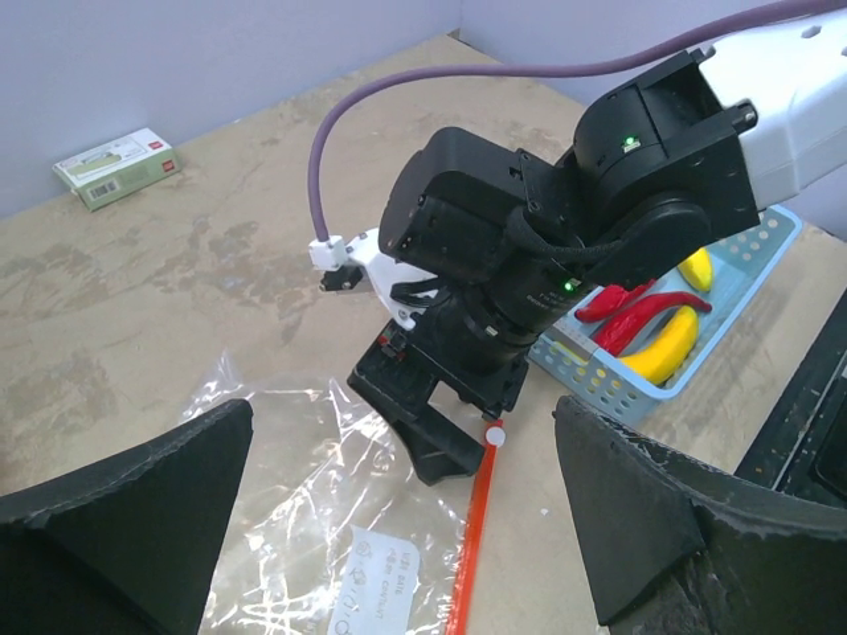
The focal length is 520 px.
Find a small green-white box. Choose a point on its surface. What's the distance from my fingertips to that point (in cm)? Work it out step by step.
Where the fingertips would meet: pixel (401, 408), depth: about 14.8 cm
Small green-white box: pixel (122, 166), depth: about 56.3 cm
Ahead = object depth - fingertip depth = 56.3 - 14.8 = 41.5 cm
Right of the fingertips: about -33.2 cm
Down from the fingertips: about -19.7 cm
Distance = sqrt(ahead^2 + right^2 + down^2) = sqrt(41.5^2 + (-33.2)^2 + (-19.7)^2) = 56.7 cm
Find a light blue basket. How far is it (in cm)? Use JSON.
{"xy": [745, 258], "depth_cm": 55.7}
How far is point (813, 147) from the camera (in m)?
0.202
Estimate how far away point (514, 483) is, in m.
0.416
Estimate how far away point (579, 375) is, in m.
0.444
